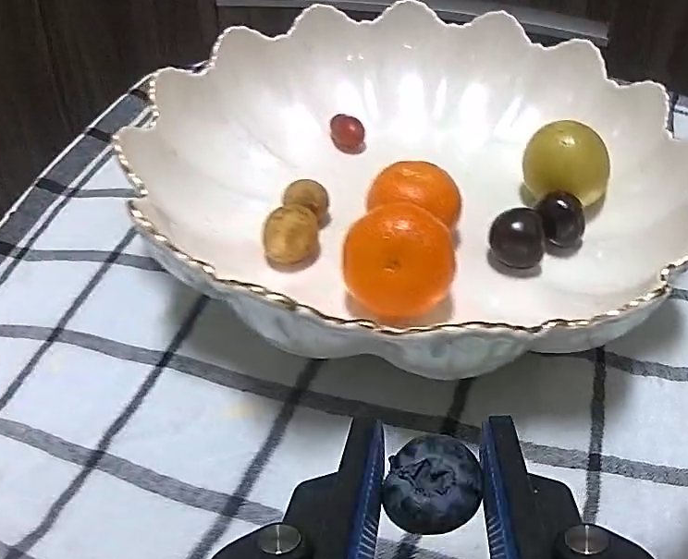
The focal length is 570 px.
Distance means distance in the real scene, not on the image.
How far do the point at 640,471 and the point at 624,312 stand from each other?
7.5 centimetres

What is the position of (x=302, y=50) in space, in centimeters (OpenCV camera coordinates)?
(-2.9, -14.5, 34.0)

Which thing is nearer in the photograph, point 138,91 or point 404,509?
point 404,509

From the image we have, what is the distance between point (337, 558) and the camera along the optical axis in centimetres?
8.0

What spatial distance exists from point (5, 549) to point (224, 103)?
0.251 meters

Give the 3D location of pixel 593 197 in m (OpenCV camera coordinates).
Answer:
(0.126, -0.043, 0.268)

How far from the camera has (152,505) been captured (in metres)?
0.188

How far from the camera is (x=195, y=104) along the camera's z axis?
293mm

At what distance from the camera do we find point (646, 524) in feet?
0.562

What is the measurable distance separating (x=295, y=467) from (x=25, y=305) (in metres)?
0.164

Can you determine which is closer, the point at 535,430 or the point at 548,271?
the point at 535,430

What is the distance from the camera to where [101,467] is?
19.8 centimetres

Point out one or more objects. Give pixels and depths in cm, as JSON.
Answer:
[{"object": "white scalloped bowl", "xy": [215, 93], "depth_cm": 30.6}, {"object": "checked cloth", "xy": [68, 398], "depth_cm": 22.0}, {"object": "green fruit", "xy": [564, 164], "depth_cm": 26.2}, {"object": "small red fruit", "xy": [347, 129], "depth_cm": 32.2}, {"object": "blueberry", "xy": [433, 484], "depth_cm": 10.9}]

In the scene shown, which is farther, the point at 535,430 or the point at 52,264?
the point at 52,264

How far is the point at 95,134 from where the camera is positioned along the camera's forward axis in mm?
353

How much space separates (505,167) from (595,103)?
0.228 ft

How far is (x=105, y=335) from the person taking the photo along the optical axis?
0.800ft

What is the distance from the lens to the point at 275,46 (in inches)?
12.99
